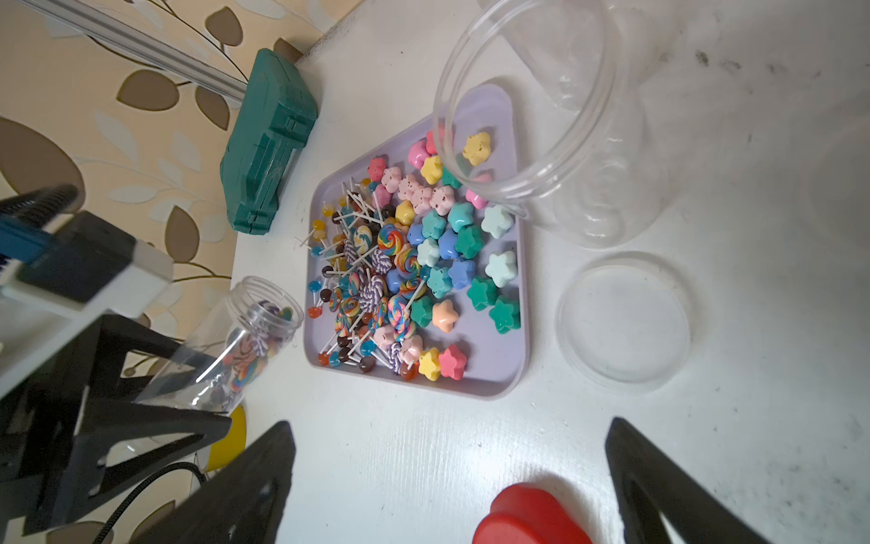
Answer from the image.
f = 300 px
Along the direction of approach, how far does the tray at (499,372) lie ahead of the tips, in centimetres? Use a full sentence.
Along the tool axis, the tray at (499,372) sits beyond the tool tip by 10.0 cm.
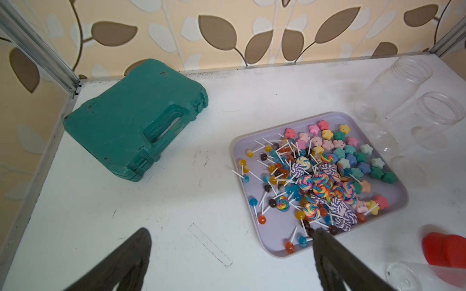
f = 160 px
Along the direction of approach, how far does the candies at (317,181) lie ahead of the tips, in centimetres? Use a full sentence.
Along the tool axis, the candies at (317,181) sits beyond the tool tip by 18.1 cm.
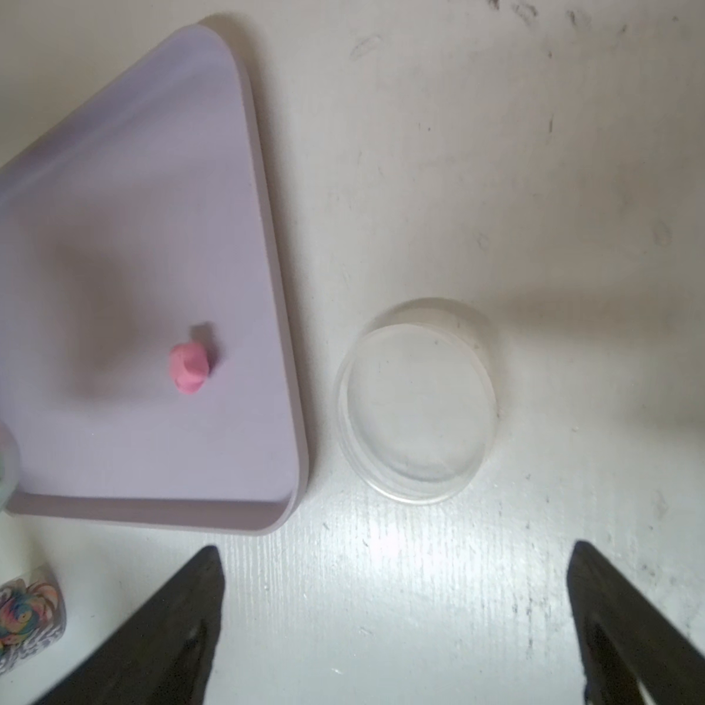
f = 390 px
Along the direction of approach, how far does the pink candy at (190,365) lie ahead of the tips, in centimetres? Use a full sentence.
Along the tool axis, the pink candy at (190,365) sits beyond the tool tip by 10.6 cm.
